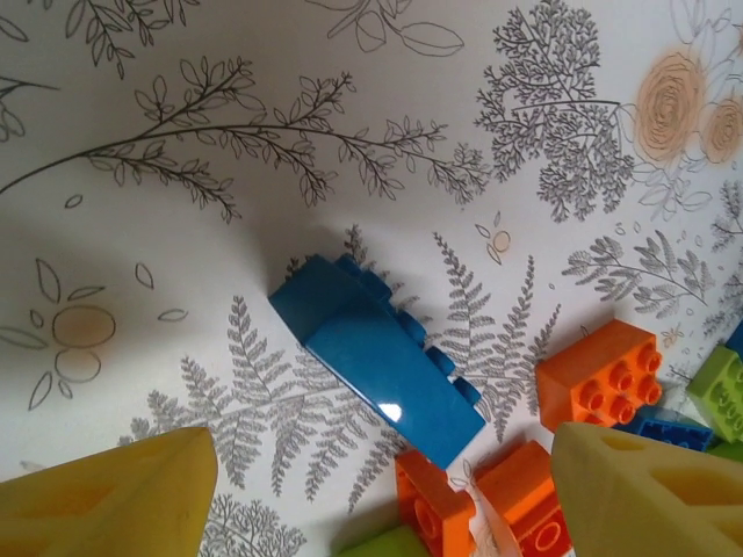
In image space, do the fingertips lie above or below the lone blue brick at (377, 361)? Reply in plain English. In the photo, the fingertips are below the lone blue brick at (377, 361).
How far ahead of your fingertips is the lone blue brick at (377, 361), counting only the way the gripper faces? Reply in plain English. Around 1.9 cm forward.
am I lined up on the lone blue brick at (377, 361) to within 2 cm Yes
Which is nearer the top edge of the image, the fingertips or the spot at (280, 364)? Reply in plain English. The spot at (280, 364) is nearer the top of the image than the fingertips.
